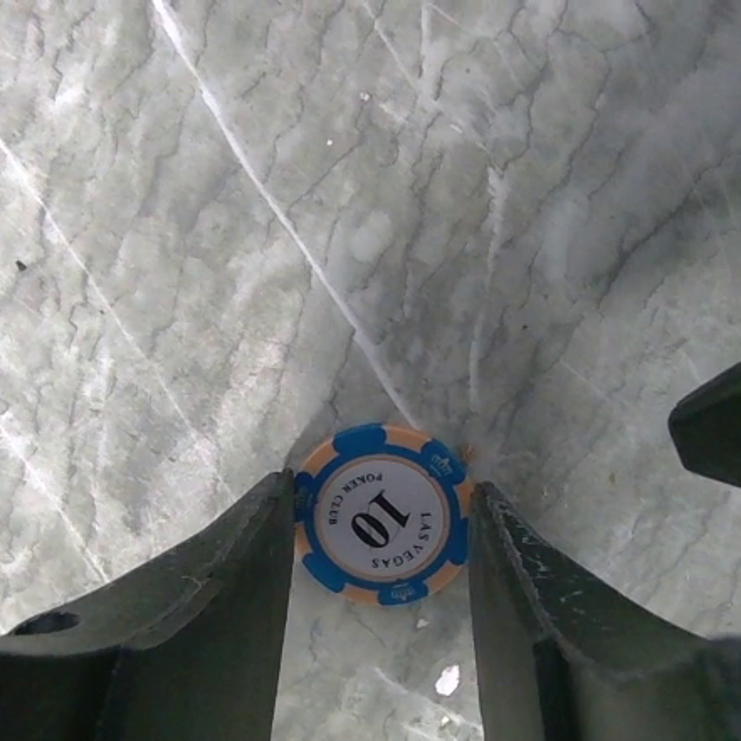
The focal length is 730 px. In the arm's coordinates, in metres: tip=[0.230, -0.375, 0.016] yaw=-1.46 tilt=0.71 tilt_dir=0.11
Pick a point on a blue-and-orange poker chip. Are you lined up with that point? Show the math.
Blue-and-orange poker chip: at (380, 523)
Where the gripper would land if it went straight down: (385, 491)
Gap right in the image: about -0.001 m
Gap up in the image: about -0.007 m
Image right, in the arm's axes = (cos(yaw), sin(yaw)) = (cos(-1.46), sin(-1.46)) = (0.111, -0.994)
Image up, in the arm's axes = (-sin(yaw), cos(yaw)) = (0.994, 0.111)
Move = gap right * image right + gap up * image up = -0.001 * (0.111, -0.994) + (-0.007) * (0.994, 0.111) = (-0.007, 0.000) m
Target = tip + move = (0.230, -0.375) + (-0.007, 0.000) = (0.223, -0.375) m
Distance to move = sqrt((-0.007)^2 + 0.000^2) = 0.007 m
Lined up (within 0.02 m)? 0.007 < 0.02, so yes
